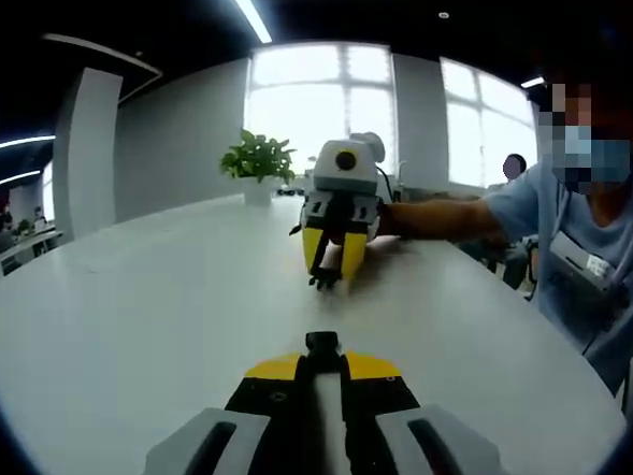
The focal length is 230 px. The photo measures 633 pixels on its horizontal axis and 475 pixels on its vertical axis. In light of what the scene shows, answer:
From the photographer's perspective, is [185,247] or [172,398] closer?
[172,398]

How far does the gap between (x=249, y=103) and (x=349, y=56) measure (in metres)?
1.37

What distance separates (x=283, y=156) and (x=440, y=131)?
214.1 cm

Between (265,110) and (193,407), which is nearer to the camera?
(193,407)

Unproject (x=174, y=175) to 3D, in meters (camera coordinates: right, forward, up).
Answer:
(-1.865, 2.510, 0.841)

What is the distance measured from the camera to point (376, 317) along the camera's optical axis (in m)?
0.17

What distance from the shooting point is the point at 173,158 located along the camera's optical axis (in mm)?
2457

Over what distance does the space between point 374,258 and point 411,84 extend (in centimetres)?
277.7

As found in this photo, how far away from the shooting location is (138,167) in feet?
8.20

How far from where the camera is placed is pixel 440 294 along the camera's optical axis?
19.4 centimetres

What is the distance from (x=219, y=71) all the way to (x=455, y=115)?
2997 millimetres

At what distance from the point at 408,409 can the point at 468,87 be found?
11.090 feet

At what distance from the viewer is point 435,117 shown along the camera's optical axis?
2.15 meters

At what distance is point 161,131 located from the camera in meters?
2.38

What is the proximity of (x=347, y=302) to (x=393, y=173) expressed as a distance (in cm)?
248.9

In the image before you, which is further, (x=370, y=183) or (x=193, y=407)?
(x=370, y=183)

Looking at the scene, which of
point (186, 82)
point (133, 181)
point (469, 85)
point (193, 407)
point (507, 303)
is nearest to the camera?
point (193, 407)

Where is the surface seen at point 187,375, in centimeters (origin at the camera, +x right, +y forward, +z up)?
(-7.7, 10.1, -8.1)

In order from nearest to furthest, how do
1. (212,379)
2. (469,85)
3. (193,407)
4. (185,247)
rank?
1. (193,407)
2. (212,379)
3. (185,247)
4. (469,85)

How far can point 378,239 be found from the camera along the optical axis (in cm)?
39.6

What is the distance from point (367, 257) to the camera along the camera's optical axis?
304 millimetres

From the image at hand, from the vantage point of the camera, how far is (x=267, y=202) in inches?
40.81

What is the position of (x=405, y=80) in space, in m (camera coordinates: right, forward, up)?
(1.049, 2.078, 1.886)
